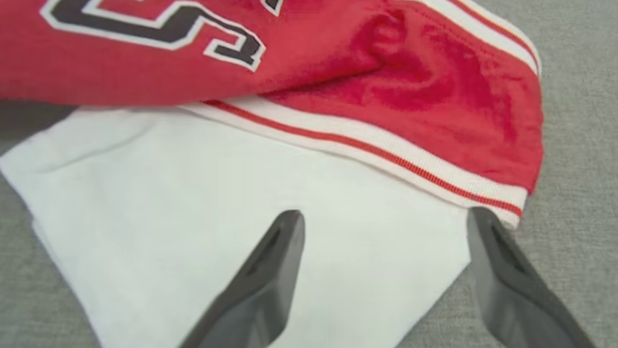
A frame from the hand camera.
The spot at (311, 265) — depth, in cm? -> 13.4
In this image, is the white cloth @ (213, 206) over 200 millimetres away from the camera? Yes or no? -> No.
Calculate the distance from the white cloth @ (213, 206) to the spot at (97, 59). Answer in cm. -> 6.2
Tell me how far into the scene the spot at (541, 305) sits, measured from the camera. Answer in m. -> 0.070
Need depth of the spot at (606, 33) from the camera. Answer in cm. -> 22.2
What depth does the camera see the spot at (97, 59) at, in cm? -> 14.7
